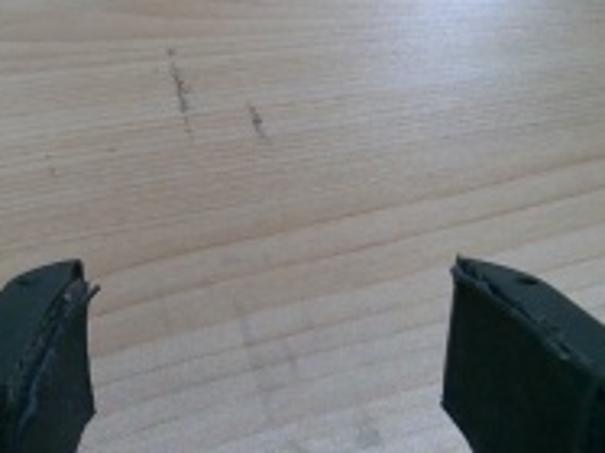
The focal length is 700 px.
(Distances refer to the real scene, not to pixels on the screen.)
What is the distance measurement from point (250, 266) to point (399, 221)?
4.4 cm

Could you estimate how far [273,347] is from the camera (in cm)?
17.3

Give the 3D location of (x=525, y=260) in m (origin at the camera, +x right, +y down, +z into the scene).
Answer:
(0.058, 0.009, 0.198)

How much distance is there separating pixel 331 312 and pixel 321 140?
5.9 centimetres

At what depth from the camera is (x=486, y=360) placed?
0.096 m

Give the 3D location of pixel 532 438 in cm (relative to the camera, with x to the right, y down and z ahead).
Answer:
(2.7, 2.5, 8.6)

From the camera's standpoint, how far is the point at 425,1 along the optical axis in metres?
0.261

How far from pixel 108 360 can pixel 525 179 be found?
129mm

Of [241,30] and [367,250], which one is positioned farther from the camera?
[241,30]

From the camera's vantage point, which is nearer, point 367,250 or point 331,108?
point 367,250

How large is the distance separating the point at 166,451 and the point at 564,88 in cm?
17.0

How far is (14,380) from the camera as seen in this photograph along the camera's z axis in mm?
69

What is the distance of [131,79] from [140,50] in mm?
14

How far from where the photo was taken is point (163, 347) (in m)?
0.170

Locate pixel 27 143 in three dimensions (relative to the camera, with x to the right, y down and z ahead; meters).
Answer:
(-0.083, -0.025, 0.204)

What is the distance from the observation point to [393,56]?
0.792 feet

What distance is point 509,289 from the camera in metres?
0.095

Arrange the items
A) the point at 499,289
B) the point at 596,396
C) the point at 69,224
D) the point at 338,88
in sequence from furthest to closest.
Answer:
the point at 338,88 → the point at 69,224 → the point at 499,289 → the point at 596,396

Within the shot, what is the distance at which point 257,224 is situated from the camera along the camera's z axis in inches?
7.69

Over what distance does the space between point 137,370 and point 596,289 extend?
0.121m

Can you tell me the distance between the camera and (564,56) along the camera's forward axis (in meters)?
0.250

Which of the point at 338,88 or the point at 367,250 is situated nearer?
the point at 367,250

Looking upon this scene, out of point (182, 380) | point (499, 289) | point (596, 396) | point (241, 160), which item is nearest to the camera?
point (596, 396)
